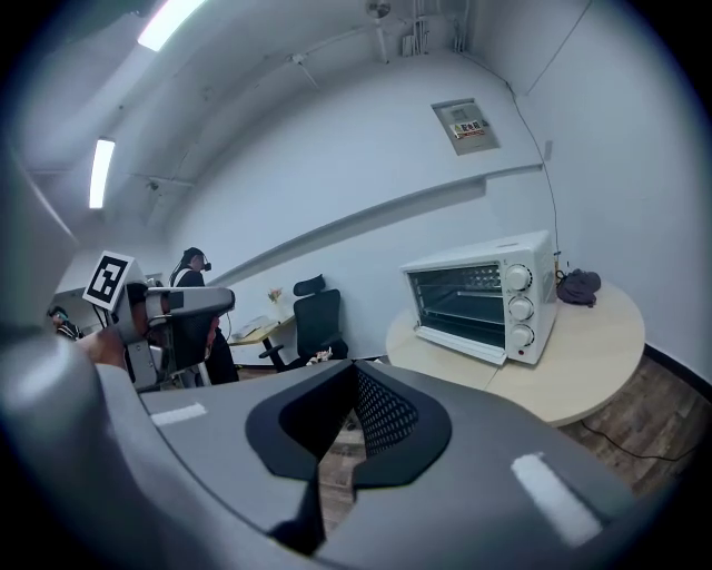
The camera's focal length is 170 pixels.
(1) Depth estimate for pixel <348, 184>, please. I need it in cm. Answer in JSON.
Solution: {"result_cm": 127.4}
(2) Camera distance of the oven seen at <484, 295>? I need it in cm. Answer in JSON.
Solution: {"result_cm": 52.9}
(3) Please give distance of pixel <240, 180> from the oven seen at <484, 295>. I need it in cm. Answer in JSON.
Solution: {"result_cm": 239.9}
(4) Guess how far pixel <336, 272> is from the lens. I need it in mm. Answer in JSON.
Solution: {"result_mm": 1554}
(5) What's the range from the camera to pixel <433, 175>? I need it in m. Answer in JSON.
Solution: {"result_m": 1.105}
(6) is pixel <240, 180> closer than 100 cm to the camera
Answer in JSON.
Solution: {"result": false}
